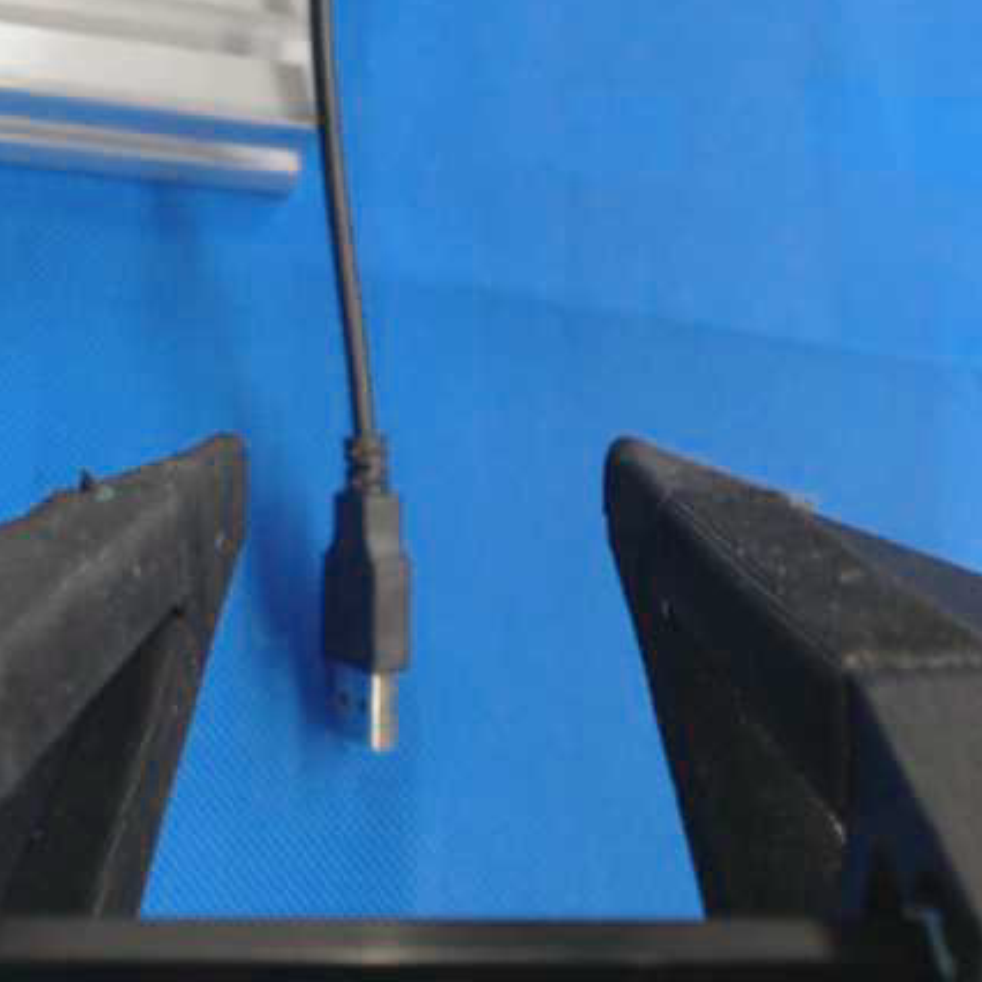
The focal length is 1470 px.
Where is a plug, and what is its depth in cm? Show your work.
Position in the image: (367, 565)
Endpoints: (366, 439), (366, 743)
Size in pixels = 743 - 439 = 304 px
True size: about 4.6 cm
Distance from the camera = focal length * true size / size in pixels = 1470 * 4.6 / 304 = 22.2 cm
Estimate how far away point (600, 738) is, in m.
0.244
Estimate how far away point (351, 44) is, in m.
0.266
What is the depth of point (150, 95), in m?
0.225
